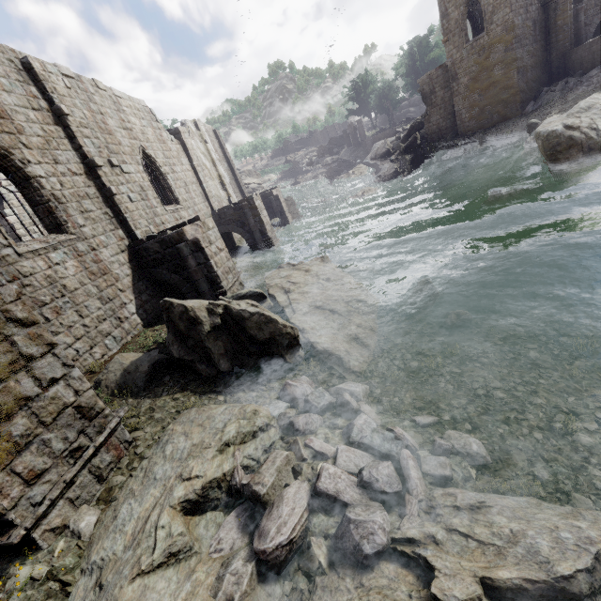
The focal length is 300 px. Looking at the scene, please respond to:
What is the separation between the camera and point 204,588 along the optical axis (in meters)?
3.83

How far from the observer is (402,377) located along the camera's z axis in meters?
7.05

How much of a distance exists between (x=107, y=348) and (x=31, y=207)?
4.95 meters

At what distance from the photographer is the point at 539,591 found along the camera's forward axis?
2.98m

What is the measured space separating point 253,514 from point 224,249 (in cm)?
1076

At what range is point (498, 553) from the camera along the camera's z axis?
11.1 ft

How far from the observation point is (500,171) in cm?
2047

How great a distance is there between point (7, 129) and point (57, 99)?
2821 mm

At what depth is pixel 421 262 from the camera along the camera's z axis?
12219mm

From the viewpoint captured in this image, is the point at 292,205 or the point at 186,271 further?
the point at 292,205

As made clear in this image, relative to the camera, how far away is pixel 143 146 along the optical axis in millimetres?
15453

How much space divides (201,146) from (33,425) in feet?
76.6

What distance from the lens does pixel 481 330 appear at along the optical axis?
8.02 m

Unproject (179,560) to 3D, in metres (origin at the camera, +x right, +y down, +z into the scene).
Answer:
(-1.67, 3.59, 4.16)

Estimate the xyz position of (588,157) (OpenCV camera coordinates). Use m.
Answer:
(12.35, -6.15, 12.90)

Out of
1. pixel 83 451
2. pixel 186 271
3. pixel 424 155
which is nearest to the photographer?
pixel 83 451

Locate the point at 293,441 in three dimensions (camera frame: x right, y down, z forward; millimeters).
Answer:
(-130, 2605, 5539)

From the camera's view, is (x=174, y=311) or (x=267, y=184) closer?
(x=174, y=311)

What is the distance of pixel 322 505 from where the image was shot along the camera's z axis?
14.7 feet

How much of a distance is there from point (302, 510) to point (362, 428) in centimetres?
167

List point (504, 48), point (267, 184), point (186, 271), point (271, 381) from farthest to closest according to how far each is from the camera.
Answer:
point (267, 184)
point (504, 48)
point (186, 271)
point (271, 381)

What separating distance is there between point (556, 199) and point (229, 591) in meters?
18.5
